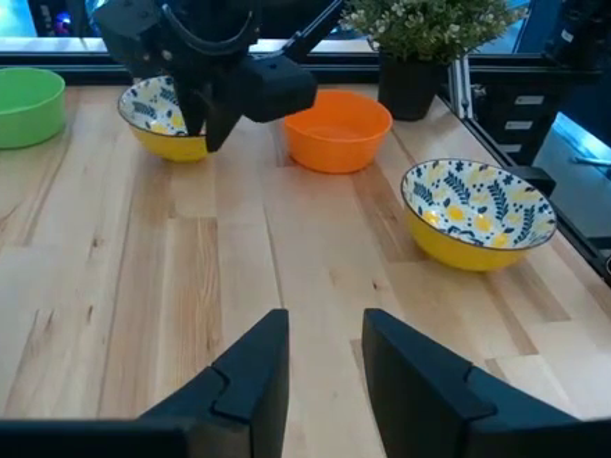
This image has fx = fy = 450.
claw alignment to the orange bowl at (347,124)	5.7cm right, 2.0cm up.
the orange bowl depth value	51.8cm.
